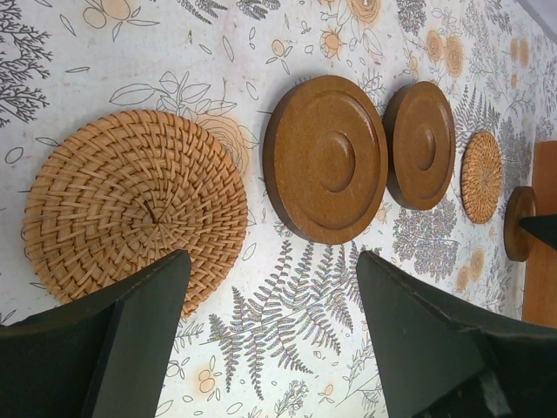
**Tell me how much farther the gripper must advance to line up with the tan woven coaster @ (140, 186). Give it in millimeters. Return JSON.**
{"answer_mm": 23}

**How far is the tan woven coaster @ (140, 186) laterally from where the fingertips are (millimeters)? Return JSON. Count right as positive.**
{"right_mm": -58}

